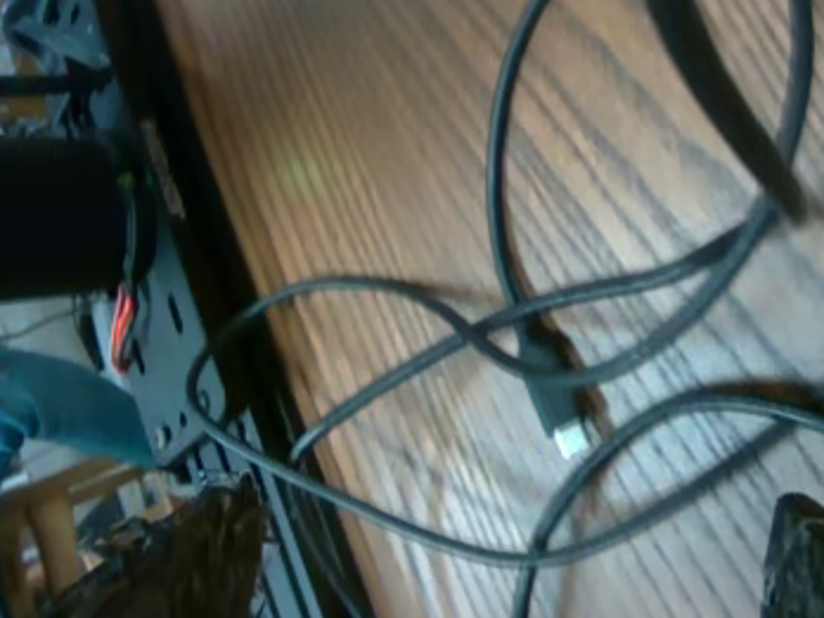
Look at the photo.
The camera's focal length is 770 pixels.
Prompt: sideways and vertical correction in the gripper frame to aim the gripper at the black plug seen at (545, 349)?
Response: 0.006 metres right, 0.040 metres down

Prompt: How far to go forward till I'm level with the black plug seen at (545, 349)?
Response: 0.105 metres

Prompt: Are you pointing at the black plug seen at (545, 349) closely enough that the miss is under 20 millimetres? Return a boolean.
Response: false

